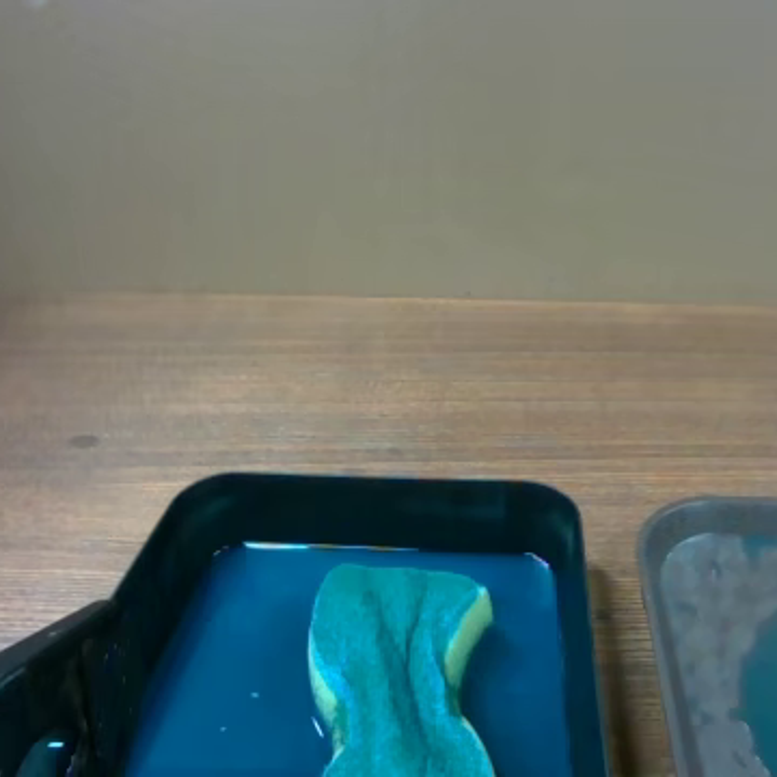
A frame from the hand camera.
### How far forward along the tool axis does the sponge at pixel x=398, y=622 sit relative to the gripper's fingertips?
13.2 cm from the fingertips.

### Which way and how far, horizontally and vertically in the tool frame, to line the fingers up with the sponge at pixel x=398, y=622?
The gripper should go 3.4 cm to the left and 12.7 cm down.

